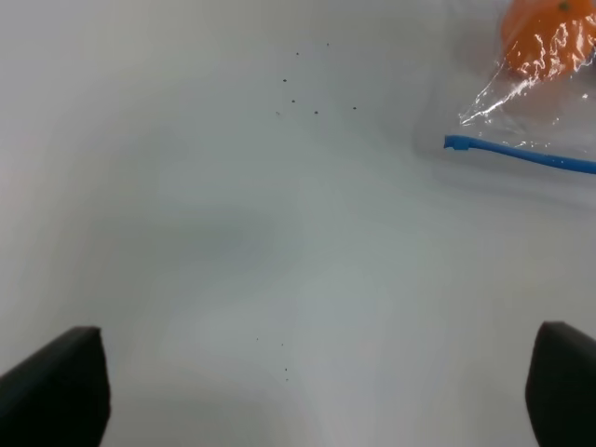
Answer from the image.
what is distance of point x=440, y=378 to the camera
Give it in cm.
That's 30.5 centimeters.
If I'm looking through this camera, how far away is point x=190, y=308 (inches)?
Looks like 13.2 inches.
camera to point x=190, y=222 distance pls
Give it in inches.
Looks like 14.4 inches.
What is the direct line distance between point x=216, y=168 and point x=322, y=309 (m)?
~0.126 meters
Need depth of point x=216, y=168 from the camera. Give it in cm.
Roughly 38.7 centimeters from the viewpoint.
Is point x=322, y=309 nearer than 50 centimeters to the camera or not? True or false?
True.
